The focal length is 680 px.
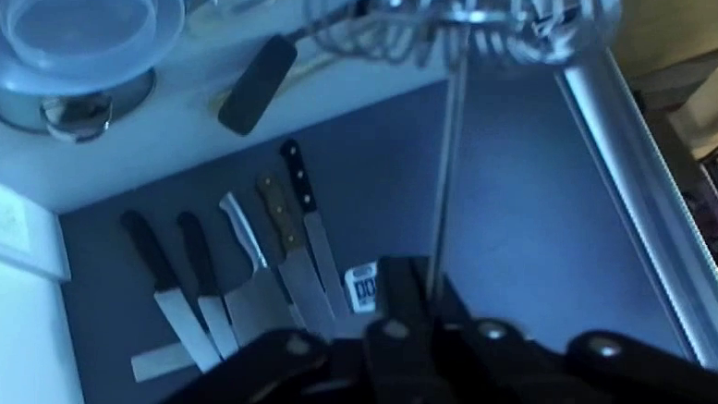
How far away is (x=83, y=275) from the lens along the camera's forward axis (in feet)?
3.086

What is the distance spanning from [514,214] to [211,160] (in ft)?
1.406

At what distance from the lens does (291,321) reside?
0.910 m

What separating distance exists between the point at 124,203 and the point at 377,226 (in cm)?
37.3

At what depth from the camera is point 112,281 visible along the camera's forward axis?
3.072 feet

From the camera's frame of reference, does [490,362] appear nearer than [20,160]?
Yes

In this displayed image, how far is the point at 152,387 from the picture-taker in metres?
0.892

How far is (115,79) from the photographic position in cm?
58.4

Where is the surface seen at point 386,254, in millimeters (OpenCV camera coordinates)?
(36, 72, 928)

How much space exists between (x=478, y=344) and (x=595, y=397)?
0.025 metres

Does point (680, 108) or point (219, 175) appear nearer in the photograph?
point (219, 175)

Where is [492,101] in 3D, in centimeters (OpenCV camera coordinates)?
(18.2, -13.9, 97.2)

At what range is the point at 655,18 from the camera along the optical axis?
3.396 metres

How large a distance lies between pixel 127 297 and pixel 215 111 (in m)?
0.303

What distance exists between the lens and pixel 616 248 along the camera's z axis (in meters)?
0.918

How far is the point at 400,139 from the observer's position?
96.1 centimetres

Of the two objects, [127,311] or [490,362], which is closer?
[490,362]
